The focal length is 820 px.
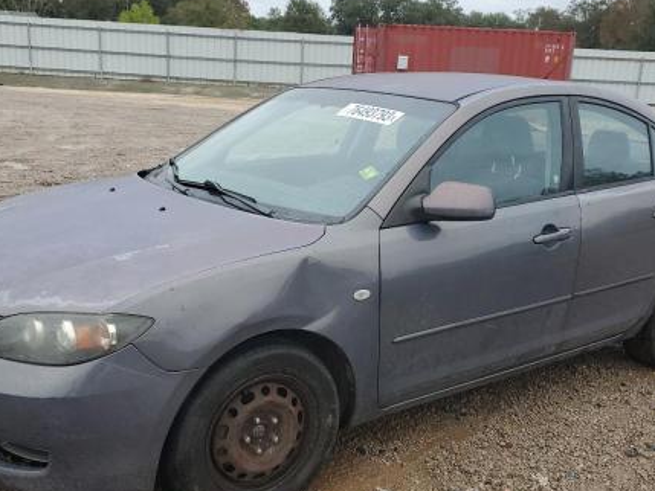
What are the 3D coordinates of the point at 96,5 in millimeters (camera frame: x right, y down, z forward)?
(-21646, -22516, 78399)

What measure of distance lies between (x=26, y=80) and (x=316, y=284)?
29.4 m

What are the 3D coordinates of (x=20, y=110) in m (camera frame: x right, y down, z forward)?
(-6.76, -2.97, 18.28)

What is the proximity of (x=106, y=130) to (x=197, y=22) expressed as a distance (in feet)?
186

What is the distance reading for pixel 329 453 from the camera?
3.26m

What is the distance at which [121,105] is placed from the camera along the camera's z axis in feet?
71.3

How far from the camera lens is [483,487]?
3434mm

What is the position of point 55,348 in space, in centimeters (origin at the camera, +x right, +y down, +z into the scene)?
(-87, 33, 260)

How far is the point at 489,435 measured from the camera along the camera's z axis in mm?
3892

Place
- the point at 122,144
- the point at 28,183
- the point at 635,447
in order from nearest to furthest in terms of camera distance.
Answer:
1. the point at 635,447
2. the point at 28,183
3. the point at 122,144

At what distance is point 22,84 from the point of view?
28294mm

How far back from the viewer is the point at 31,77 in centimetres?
3069

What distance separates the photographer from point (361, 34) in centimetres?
2422

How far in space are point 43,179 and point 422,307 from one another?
7.57 m

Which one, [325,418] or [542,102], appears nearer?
[325,418]

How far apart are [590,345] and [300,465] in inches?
74.2

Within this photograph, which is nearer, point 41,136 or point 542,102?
point 542,102

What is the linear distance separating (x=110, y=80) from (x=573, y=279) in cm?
2980

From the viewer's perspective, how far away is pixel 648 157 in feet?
14.8

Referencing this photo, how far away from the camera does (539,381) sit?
4.57m

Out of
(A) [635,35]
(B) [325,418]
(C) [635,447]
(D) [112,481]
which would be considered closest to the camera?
(D) [112,481]

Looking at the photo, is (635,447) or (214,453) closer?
(214,453)

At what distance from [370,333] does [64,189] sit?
5.59 feet
